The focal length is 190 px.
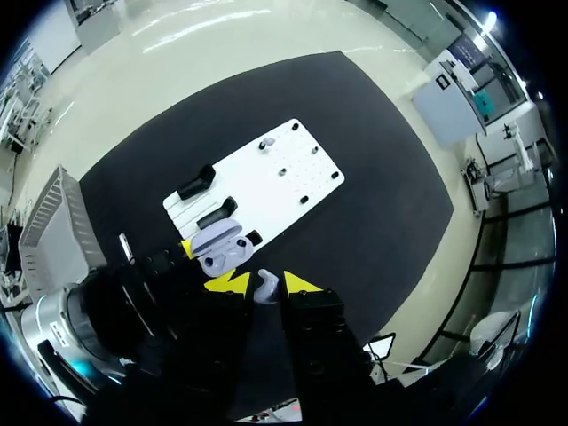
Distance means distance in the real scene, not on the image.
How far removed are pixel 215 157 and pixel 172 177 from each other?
84 mm

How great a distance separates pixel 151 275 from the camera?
5.67 inches

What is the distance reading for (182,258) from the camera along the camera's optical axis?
158mm

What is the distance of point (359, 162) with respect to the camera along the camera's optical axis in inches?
14.33

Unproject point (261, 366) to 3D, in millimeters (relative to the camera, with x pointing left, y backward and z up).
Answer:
(23, -254, -297)

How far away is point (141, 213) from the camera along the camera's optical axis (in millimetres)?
272

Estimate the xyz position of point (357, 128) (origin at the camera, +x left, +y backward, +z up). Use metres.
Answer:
(-0.197, -0.383, 0.186)

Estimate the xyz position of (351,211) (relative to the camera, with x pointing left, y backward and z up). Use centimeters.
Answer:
(-14.8, -33.9, -0.8)

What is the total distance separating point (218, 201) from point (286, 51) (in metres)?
0.48

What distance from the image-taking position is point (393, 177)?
1.238ft

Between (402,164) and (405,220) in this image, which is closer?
(405,220)

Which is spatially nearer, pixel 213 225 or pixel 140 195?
pixel 213 225

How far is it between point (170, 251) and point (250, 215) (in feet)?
0.52

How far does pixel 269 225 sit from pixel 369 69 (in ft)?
2.75

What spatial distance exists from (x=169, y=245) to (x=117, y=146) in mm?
250

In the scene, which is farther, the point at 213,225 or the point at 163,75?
the point at 163,75

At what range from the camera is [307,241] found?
31.3 cm

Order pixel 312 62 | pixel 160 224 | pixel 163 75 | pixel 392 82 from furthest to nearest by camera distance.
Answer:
pixel 392 82
pixel 312 62
pixel 163 75
pixel 160 224

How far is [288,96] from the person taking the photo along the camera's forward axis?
0.36m

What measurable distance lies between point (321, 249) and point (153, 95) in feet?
1.64

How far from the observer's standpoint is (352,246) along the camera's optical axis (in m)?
0.33

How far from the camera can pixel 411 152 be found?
41.1cm

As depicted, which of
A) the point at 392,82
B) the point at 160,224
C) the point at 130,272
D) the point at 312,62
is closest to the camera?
the point at 130,272
